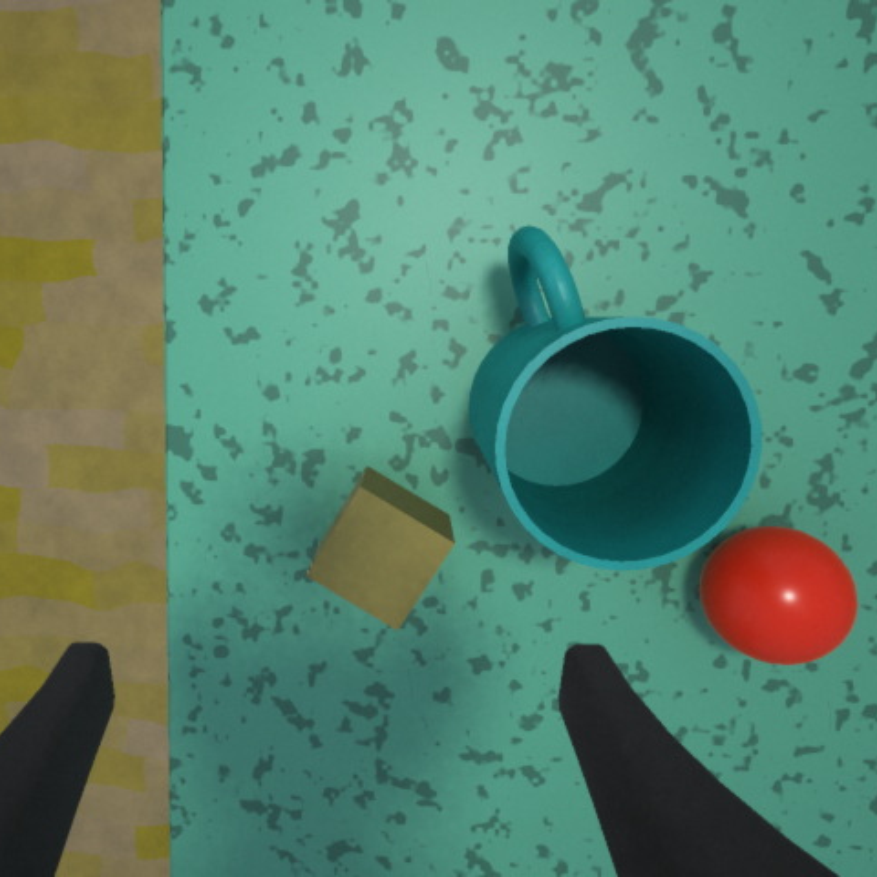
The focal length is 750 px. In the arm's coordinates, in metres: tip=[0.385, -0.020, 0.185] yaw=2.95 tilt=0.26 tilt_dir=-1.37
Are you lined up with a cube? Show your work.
Cube: at (382, 549)
Where the gripper would land: (389, 425)
Gap right in the image: about 0.000 m
Gap up in the image: about -0.045 m
Image right, in the arm's axes = (cos(yaw), sin(yaw)) = (cos(2.95), sin(2.95)) = (-0.982, 0.190)
Image up, in the arm's axes = (-sin(yaw), cos(yaw)) = (-0.190, -0.982)
Move = gap right * image right + gap up * image up = 0.000 * (-0.982, 0.190) + (-0.045) * (-0.190, -0.982) = (0.009, 0.044) m
New position = tip + move = (0.385, -0.020) + (0.009, 0.044) = (0.394, 0.024) m
Length of the move = sqrt(0.009^2 + 0.044^2) = 0.045 m
Lined up (within 0.02 m)? 0.045 >= 0.02, so no
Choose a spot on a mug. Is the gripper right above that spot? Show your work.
Mug: at (611, 424)
Where the gripper would land: (389, 425)
Gap right in the image: about 0.098 m
Gap up in the image: about 0.003 m
Image right, in the arm's axes = (cos(yaw), sin(yaw)) = (cos(2.95), sin(2.95)) = (-0.982, 0.190)
Image up, in the arm's axes = (-sin(yaw), cos(yaw)) = (-0.190, -0.982)
Move = gap right * image right + gap up * image up = 0.098 * (-0.982, 0.190) + 0.003 * (-0.190, -0.982) = (-0.097, 0.016) m
New position = tip + move = (0.385, -0.020) + (-0.097, 0.016) = (0.288, -0.004) m
Length of the move = sqrt((-0.097)^2 + 0.016^2) = 0.098 m
Lined up (within 0.02 m)? 0.098 >= 0.02, so no
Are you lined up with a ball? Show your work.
Ball: at (779, 594)
Where the gripper would land: (389, 425)
Gap right in the image: about 0.152 m
Gap up in the image: about -0.055 m
Image right, in the arm's axes = (cos(yaw), sin(yaw)) = (cos(2.95), sin(2.95)) = (-0.982, 0.190)
Image up, in the arm's axes = (-sin(yaw), cos(yaw)) = (-0.190, -0.982)
Move = gap right * image right + gap up * image up = 0.152 * (-0.982, 0.190) + (-0.055) * (-0.190, -0.982) = (-0.139, 0.083) m
New position = tip + move = (0.385, -0.020) + (-0.139, 0.083) = (0.246, 0.063) m
Length of the move = sqrt((-0.139)^2 + 0.083^2) = 0.162 m
Lined up (within 0.02 m)? 0.162 >= 0.02, so no
